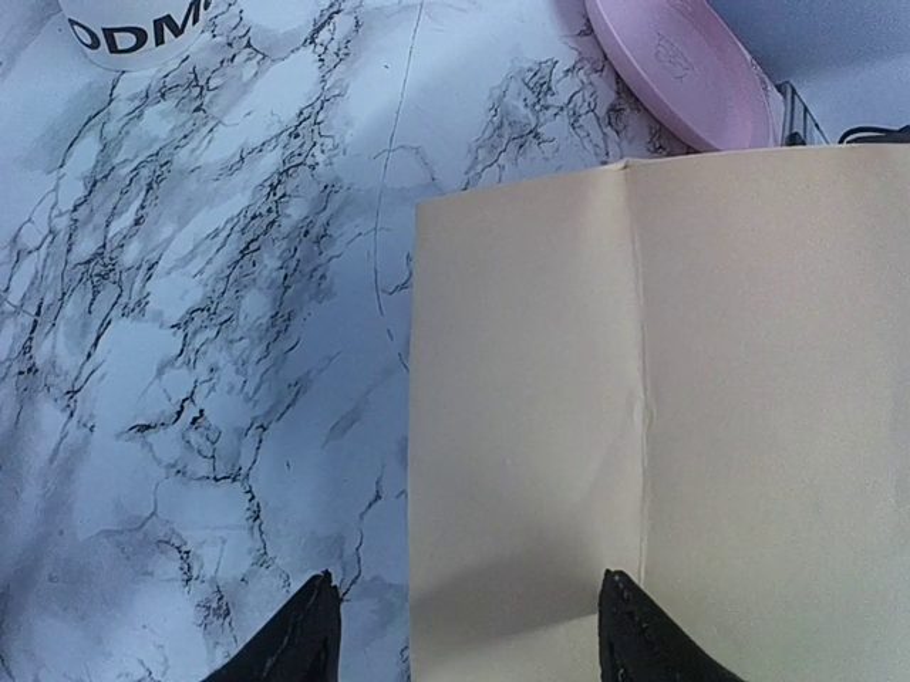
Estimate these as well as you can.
How far does the hand have to reach forward to get level with the paper bag at pixel (661,347)? No need to be exact.
2 cm
What lateral correction lines the TCP up with the paper bag at pixel (661,347)? No need to be exact.
right by 4 cm
In the picture from the camera on the wrist, what's the up/down difference between the paper bag at pixel (661,347) and the gripper's direction line? No need to be exact.
up by 5 cm
